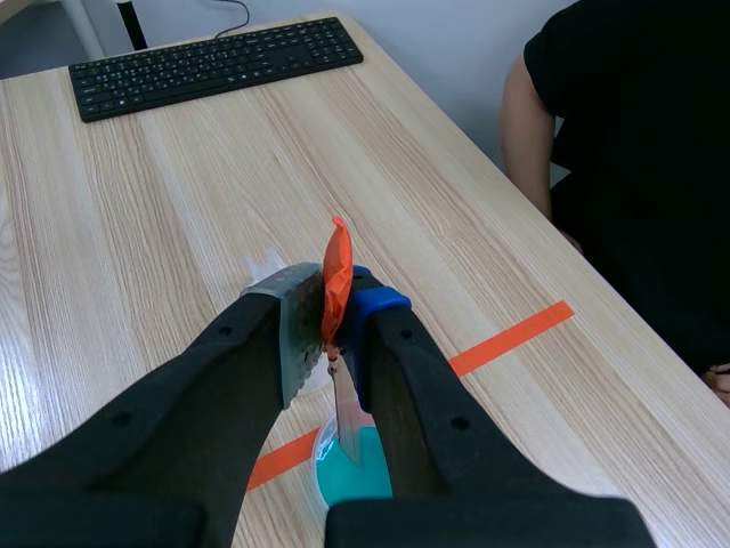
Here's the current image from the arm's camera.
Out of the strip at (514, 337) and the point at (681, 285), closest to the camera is the strip at (514, 337).
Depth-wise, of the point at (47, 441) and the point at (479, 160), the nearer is the point at (47, 441).
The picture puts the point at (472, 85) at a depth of 88.5 cm.
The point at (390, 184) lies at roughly 56.6 cm from the camera.
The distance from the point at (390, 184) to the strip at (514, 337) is 24.2 cm.
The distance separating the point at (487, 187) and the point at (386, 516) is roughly 56.4 cm.
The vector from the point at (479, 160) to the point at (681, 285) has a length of 29.2 cm.
